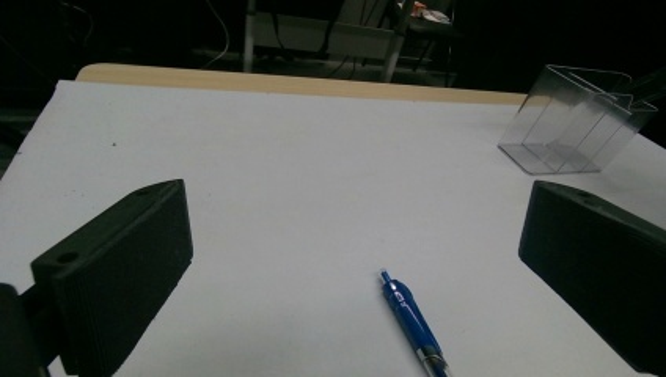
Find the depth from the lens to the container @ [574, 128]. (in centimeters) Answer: 34.6 centimeters.
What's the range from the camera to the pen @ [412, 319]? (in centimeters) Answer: Approximately 20.1 centimeters.
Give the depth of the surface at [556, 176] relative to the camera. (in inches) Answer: It's roughly 15.5 inches from the lens.
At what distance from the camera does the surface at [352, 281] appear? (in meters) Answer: That's 0.222 meters.
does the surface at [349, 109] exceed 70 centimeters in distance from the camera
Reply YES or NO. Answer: NO.
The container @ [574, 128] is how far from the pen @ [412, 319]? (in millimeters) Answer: Close to 284 millimeters.
